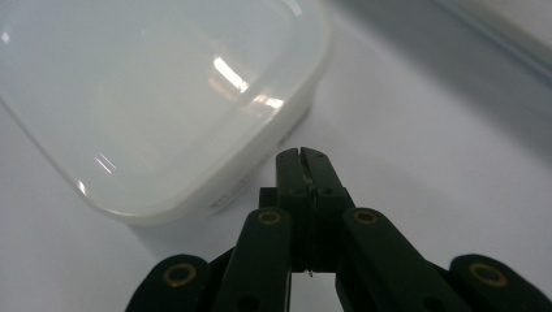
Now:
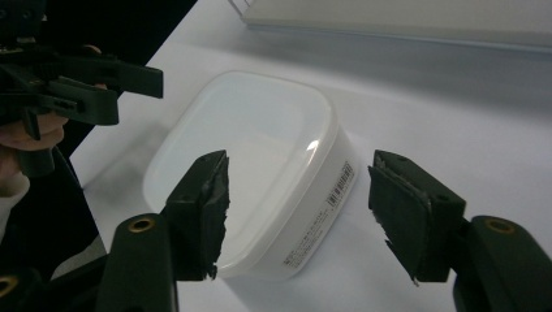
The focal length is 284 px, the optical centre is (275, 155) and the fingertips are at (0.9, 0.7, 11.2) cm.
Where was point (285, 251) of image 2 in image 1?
[216, 196]
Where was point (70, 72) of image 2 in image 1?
out of view
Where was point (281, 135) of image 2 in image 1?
[241, 54]
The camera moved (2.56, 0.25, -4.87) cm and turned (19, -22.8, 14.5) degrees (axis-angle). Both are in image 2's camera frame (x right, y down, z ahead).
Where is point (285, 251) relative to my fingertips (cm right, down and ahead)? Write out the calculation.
In image 1: (216, 196)
Lens distortion: small
Corrected for the turn = (216, 196) rotated by (-19, 22.8, -14.5) degrees = (357, 302)
Shift in x = 357 - 285 = 72 px
Pixels from centre = 357 - 275 = 82 px
Depth = (focal length * move right - pixels from centre * move ahead) / shift = (284 * 2.56 - 82 * (-4.87)) / 72 = (727.04 - (-399.34)) / 72 = 1126.38 / 72 = 15.6 cm
Right of the camera = (x - centre x) * depth / focal length = (285 - 275) * 15.6 / 284 = 0.5 cm
Down from the camera = (y - centre y) * depth / focal length = (251 - 155) * 15.6 / 284 = 5.3 cm
Offset = (right, down, depth) - fingertips = (0.5, 5.3, 15.6) - (0.9, 0.7, 11.2) = (-0.4, 4.6, 4.4) cm
Between the fingers? no
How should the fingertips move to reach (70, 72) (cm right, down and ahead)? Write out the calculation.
In image 1: out of view, so can't triangulate
Depth by eye ≈ 23.3 cm
Right of the camera ≈ -17.0 cm
Down from the camera ≈ -6.9 cm
Offset = (right, down, depth) - fingertips = (-17.0, -6.9, 23.3) - (0.9, 0.7, 11.2) = (-17.9, -7.6, 12.1) cm
Between the fingers? no
